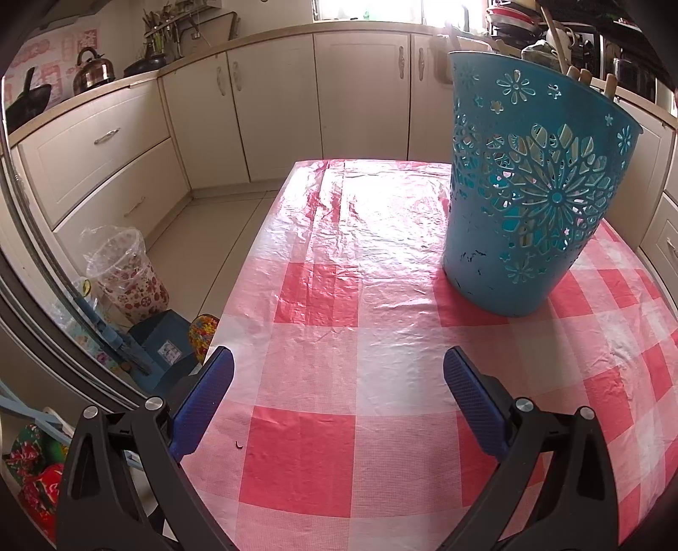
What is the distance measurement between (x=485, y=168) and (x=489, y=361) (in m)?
0.114

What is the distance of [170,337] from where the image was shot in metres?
0.645

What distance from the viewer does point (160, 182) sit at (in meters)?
0.970

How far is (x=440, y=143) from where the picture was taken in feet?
3.150

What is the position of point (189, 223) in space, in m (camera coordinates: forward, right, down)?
(1.103, -0.715, -0.254)

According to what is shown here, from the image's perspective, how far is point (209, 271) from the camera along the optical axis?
2.823 ft

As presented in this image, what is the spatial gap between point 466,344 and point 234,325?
15.0 cm

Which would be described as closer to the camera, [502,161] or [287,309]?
[502,161]

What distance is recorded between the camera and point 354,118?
36.83 inches

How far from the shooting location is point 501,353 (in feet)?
0.456

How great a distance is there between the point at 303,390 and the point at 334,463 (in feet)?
0.144

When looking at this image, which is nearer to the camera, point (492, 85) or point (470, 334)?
point (492, 85)

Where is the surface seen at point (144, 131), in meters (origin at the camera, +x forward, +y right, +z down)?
(0.782, -0.850, -0.635)

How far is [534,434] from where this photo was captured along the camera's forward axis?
48 millimetres

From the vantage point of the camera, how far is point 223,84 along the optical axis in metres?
0.816

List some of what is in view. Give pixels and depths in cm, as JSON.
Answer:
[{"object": "teal perforated basket", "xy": [530, 191], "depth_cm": 9.7}, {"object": "lined bin", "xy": [127, 276], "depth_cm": 55.4}, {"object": "red-checked tablecloth", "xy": [339, 339], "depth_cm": 15.5}, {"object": "blue box", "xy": [163, 343], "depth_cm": 62.7}]

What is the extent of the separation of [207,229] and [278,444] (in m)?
1.118

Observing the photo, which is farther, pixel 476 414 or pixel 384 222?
pixel 384 222
